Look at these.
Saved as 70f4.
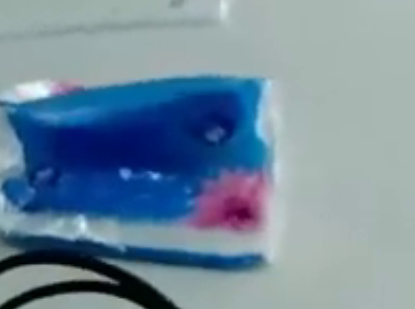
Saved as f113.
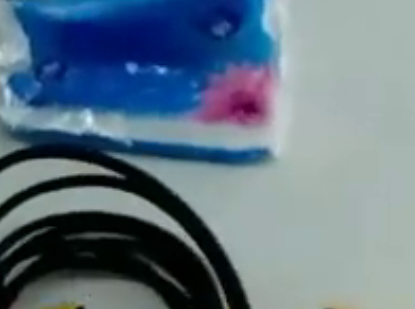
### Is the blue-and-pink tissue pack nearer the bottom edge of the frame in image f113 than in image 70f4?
no

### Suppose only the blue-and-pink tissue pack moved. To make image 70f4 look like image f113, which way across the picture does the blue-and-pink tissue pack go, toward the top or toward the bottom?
toward the top

